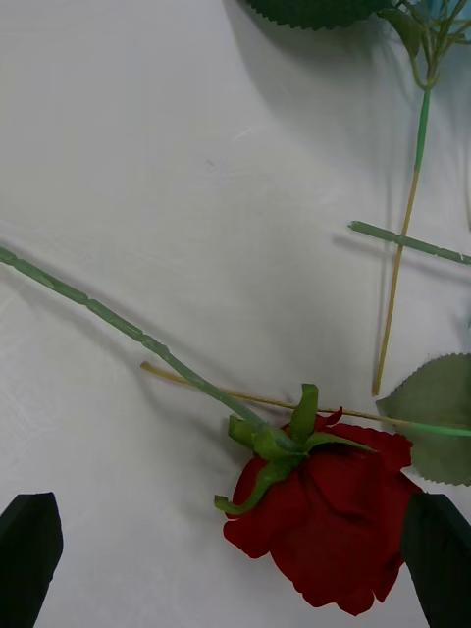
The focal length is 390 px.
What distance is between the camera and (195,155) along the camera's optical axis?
0.202 metres

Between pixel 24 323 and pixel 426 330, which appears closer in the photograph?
pixel 24 323

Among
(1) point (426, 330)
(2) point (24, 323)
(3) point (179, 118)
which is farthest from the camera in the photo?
(1) point (426, 330)

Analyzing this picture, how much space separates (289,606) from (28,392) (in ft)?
0.625

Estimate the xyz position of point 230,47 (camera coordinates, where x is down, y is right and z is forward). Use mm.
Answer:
(-146, -2, 208)

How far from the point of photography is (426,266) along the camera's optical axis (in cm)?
25.0

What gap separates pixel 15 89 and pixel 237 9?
0.126 meters

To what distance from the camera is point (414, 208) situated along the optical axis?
247 mm

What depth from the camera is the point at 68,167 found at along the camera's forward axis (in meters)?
0.183

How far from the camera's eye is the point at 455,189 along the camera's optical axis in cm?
25.8

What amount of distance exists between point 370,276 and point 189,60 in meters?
0.158

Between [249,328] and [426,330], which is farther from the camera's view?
[426,330]

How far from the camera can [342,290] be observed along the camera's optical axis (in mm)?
231

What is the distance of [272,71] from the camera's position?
0.216 m

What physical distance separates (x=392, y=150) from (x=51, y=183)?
0.657ft

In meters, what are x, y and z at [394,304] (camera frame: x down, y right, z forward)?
(-0.006, 0.102, 0.243)

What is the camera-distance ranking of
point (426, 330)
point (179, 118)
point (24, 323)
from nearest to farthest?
1. point (24, 323)
2. point (179, 118)
3. point (426, 330)

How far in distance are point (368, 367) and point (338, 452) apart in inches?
2.59

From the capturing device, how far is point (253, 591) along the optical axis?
214mm

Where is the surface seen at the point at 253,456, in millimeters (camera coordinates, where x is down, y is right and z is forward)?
(78, 11, 210)

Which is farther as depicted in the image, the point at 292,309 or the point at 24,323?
the point at 292,309

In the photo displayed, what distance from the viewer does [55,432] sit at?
0.597 ft

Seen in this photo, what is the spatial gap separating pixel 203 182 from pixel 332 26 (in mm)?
98
